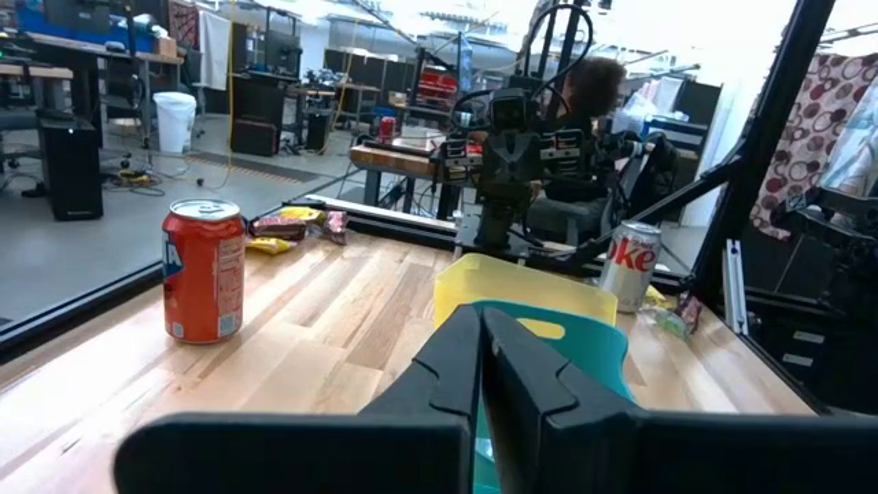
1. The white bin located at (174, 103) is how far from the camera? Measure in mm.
Its depth is about 4617 mm.
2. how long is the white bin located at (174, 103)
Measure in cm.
It's 62.7 cm long.
